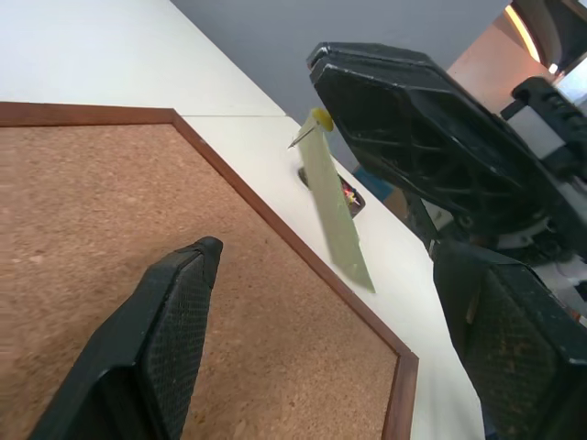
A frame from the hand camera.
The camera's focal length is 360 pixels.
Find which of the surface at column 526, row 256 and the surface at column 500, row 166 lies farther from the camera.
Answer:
The surface at column 526, row 256 is farther.
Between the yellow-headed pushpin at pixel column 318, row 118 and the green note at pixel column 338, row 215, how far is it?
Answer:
Close to 0.028 meters.
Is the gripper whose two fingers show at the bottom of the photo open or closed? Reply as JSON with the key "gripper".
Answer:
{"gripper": "open"}
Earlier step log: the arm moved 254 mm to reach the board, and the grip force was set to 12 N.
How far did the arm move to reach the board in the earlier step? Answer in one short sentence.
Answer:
The arm moved 254 mm.
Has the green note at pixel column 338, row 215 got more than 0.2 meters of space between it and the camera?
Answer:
no
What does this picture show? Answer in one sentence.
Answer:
A wrist camera looks past two black gripper fingers at a wood-framed cork board on a white surface, while another black gripper holds a yellow pushpin and a strip of pale green paper hangs beside it.
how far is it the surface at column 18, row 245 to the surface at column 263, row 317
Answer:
roughly 0.126 meters
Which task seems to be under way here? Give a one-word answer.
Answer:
Pinning
